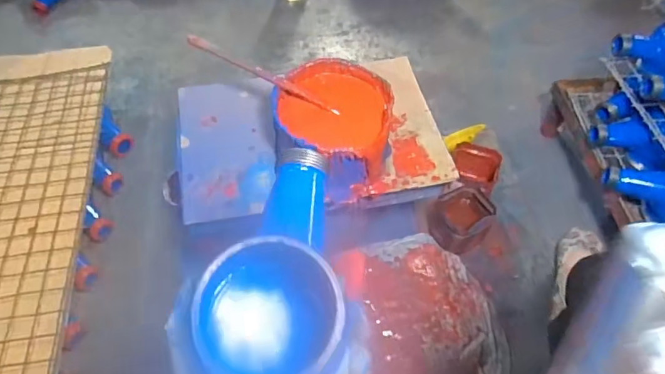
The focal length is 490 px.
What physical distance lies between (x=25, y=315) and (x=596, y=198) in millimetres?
985

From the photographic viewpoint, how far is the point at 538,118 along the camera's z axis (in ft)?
3.505

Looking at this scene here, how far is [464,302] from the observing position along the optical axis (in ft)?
2.693

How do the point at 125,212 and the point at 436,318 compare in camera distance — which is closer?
the point at 436,318

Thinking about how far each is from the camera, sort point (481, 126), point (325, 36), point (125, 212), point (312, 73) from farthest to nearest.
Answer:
point (325, 36), point (481, 126), point (125, 212), point (312, 73)

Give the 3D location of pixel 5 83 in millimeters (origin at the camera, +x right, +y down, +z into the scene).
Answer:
(-669, -213, 979)

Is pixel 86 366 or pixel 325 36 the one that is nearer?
pixel 86 366

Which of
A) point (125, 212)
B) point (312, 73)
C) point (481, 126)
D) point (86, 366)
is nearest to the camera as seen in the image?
point (312, 73)

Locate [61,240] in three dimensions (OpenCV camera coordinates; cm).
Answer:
(-43.5, 8.5, 78.3)

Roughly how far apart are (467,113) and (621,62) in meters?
0.322

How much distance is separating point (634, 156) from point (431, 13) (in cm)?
61.7

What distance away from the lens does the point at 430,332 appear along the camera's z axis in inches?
30.97

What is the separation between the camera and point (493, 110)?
1110 mm

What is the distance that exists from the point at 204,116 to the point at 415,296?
0.446 m

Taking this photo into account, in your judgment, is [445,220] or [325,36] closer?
[445,220]

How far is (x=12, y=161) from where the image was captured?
863 mm

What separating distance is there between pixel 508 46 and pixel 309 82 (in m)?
0.811

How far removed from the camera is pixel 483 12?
1381 mm

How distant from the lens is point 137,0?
1.281m

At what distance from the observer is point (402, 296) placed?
82.5cm

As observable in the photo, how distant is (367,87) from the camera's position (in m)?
0.691

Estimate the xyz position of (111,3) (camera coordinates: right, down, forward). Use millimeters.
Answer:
(-593, -493, 1279)

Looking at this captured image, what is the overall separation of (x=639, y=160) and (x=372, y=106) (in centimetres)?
49.4
